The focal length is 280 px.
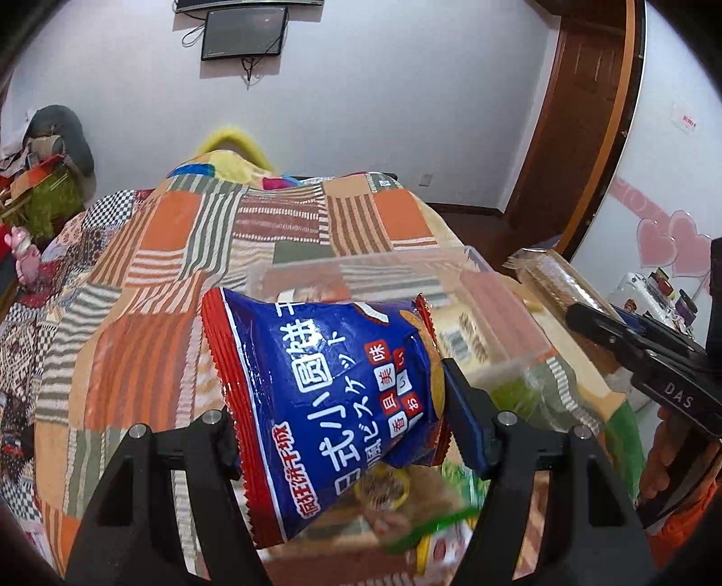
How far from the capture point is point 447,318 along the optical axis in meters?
0.248

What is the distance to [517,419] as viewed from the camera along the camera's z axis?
0.070 m

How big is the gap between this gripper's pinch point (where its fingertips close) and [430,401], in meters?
0.047

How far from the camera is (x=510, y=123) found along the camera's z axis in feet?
5.200

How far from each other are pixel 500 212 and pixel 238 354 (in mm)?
2518

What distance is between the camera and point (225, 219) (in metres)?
0.504

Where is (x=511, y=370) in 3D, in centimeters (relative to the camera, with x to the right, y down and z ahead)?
(12.8, 6.8, 20.6)

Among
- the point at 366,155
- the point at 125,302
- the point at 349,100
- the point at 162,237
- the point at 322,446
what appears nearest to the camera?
the point at 322,446

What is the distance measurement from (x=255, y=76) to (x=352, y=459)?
154.2 cm

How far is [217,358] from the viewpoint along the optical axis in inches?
2.91

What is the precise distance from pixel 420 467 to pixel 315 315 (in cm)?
12.6

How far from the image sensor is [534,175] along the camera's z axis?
1705mm

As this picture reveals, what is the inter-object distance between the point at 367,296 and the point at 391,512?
237 mm

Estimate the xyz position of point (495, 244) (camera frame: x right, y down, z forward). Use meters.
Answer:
(0.962, -0.338, 1.812)

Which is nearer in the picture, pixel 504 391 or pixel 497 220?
pixel 504 391

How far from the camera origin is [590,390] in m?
0.238

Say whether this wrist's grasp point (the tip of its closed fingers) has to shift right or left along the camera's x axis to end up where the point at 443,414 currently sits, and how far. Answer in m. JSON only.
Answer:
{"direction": "right", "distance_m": 0.031}

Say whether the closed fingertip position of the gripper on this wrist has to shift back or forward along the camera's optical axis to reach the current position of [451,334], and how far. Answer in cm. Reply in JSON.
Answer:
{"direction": "forward", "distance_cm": 10.8}

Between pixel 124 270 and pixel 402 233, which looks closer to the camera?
pixel 124 270

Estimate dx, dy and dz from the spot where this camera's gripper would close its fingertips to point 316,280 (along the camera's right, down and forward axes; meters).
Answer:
(-0.045, -0.046, 0.145)

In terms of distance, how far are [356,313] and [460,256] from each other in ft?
0.824

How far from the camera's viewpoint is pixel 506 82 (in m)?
1.329

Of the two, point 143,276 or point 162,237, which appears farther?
point 162,237

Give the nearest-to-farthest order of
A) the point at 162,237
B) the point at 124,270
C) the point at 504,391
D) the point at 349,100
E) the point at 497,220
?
the point at 504,391 → the point at 124,270 → the point at 162,237 → the point at 349,100 → the point at 497,220

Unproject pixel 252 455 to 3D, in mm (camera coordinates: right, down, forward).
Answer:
(-31, 46, 64)

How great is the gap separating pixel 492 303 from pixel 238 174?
706mm

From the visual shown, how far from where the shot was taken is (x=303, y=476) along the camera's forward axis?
0.065 m
